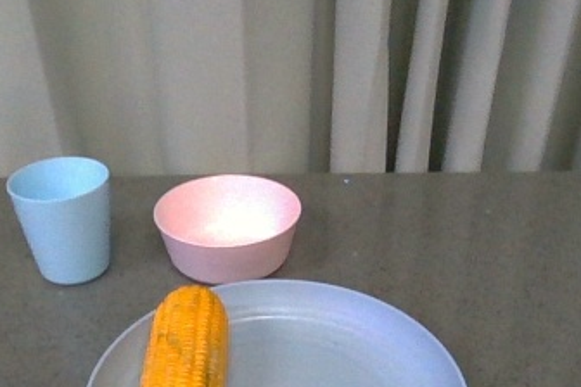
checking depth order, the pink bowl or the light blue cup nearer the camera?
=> the light blue cup
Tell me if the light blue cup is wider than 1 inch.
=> yes
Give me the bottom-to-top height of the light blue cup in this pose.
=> roughly 3.2 inches
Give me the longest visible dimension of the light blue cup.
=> roughly 4.0 inches
